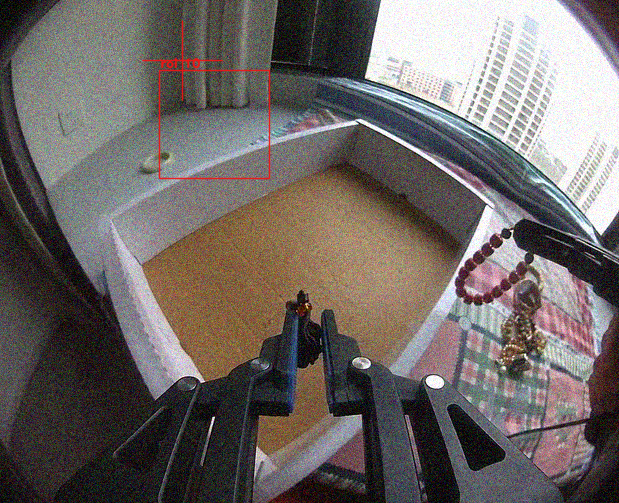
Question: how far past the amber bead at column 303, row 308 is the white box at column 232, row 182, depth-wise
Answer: Approximately 18.8 cm

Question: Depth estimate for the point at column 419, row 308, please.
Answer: Approximately 28.5 cm

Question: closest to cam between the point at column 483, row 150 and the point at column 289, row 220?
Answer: The point at column 289, row 220

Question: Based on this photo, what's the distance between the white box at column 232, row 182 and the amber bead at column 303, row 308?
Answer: Approximately 25.0 cm

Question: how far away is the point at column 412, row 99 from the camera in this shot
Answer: Approximately 55.6 cm

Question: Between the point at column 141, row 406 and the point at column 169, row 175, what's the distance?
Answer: Approximately 42.6 cm

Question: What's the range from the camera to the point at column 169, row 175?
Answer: Approximately 41.6 cm

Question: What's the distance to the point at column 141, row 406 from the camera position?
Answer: Approximately 17.2 cm

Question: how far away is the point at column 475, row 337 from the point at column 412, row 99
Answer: Approximately 65.9 cm

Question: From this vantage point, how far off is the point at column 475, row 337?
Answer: Approximately 26.4 cm

